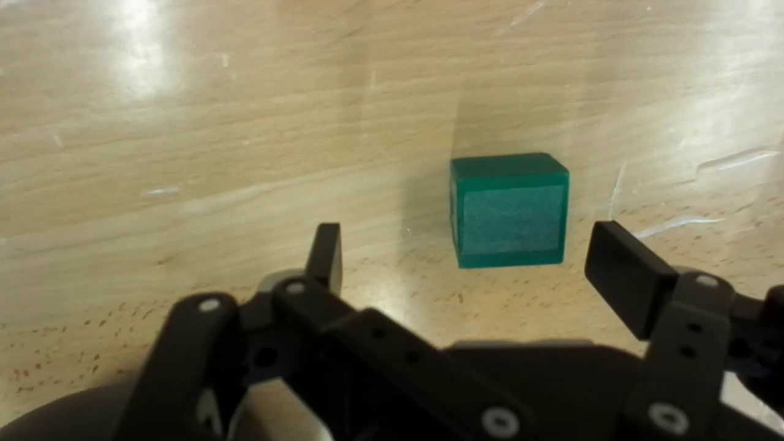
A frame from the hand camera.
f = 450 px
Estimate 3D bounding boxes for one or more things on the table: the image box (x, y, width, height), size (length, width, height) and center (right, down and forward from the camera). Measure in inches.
- green cube: [450, 153, 119, 115]; [1.5, 1.3, 1.3]; [1.6, -0.2, 6.6] in

